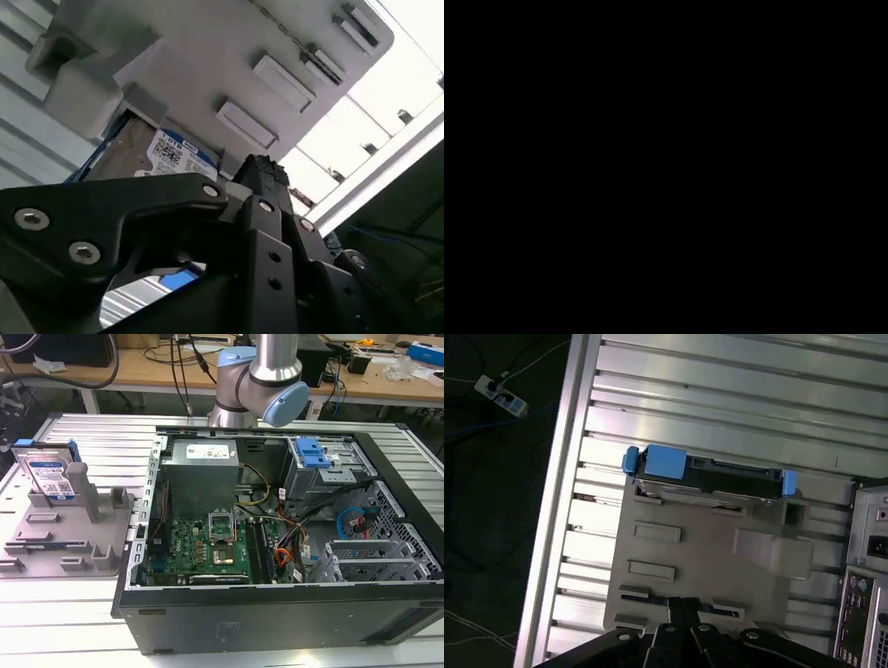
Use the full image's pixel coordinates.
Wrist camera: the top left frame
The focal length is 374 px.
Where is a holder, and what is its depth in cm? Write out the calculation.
Position in the image: (212, 53)
Edges: (26, 69), (369, 69)
Size in the image = 369 - 26 = 343 px
True size ~ 26.1 cm
Depth = focal length * true size / size in the image = 374 * 26.1 / 343 = 28.5 cm
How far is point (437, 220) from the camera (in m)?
1.32
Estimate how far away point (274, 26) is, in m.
0.28
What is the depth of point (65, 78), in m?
0.17
